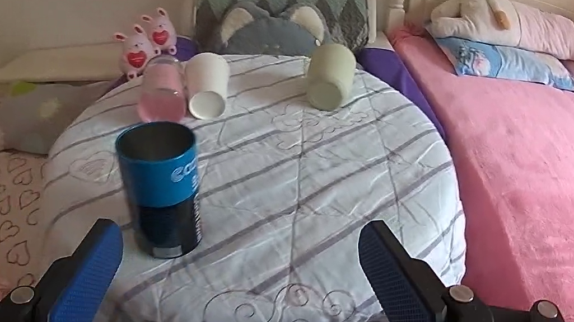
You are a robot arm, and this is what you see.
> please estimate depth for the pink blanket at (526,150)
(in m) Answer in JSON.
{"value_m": 0.617}
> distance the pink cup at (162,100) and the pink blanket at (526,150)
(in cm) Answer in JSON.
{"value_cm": 81.6}
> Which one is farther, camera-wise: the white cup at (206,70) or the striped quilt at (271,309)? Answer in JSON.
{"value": "white cup"}
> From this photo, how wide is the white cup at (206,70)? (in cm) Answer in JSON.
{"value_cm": 5.8}
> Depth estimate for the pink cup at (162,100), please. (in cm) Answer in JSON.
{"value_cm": 46.8}
